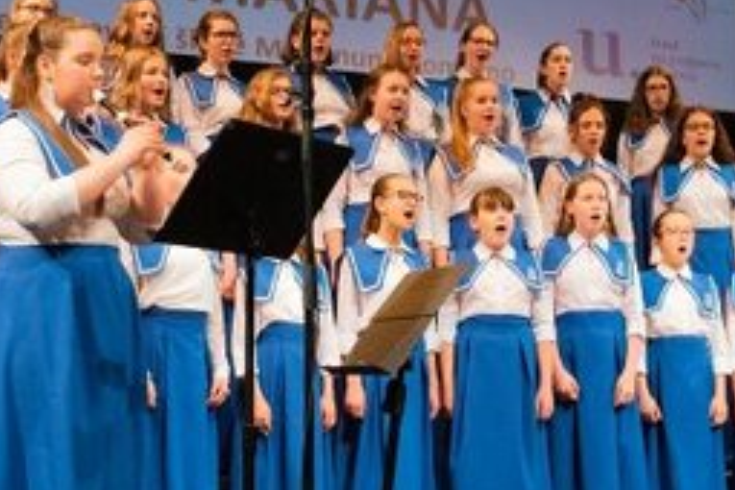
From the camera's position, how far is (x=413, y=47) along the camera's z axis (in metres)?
6.89

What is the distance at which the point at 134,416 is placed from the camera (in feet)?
13.7

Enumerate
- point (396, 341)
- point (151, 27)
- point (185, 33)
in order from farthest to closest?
point (185, 33)
point (151, 27)
point (396, 341)

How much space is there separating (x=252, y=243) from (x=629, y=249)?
341 centimetres

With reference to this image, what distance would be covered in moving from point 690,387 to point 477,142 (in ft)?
4.33

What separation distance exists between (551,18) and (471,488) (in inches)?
105

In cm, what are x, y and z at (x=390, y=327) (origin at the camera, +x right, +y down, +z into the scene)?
(5, 19, 398)

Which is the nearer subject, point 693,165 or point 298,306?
point 298,306

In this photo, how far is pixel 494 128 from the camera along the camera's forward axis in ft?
22.9

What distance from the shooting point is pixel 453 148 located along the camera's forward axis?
6.92 meters

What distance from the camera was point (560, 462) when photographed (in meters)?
6.74

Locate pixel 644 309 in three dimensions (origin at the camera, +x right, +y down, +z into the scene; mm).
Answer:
(1123, 263, 6928)

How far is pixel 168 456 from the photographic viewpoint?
19.1 feet

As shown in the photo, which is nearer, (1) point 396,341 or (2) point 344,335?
(1) point 396,341

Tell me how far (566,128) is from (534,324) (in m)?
1.15

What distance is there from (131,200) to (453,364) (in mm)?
2654

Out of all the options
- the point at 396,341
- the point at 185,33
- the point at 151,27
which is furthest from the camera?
the point at 185,33

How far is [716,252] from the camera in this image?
742 centimetres

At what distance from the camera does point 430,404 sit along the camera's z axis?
6450 mm

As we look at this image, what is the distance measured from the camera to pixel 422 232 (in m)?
6.56

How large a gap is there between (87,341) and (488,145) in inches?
124

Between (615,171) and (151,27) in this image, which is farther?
(615,171)

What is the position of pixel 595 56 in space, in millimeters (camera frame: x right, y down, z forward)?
(1102, -914, 8242)
